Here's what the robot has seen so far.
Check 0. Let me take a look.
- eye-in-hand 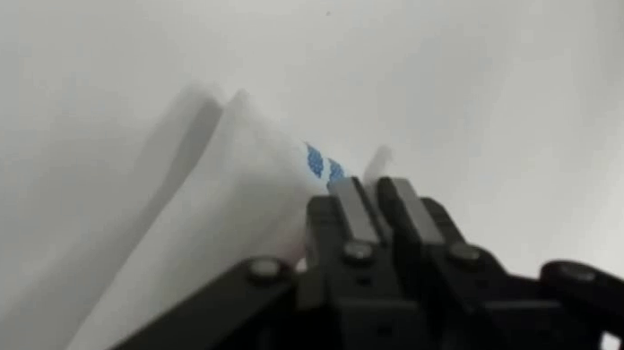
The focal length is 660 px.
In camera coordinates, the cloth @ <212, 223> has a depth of 22 cm.
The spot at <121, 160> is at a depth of 19 cm.
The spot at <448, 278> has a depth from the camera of 13 cm.
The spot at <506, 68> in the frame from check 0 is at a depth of 33 cm.
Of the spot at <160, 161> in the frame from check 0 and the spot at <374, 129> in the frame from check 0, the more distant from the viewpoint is the spot at <374, 129> in the frame from check 0.
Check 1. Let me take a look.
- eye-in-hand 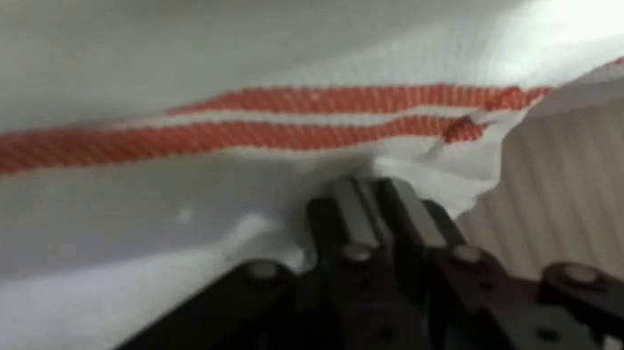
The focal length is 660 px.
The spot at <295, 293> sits 12 cm from the camera.
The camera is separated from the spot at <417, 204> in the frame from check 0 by 16 cm.
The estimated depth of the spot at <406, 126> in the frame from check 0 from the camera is 29 cm.
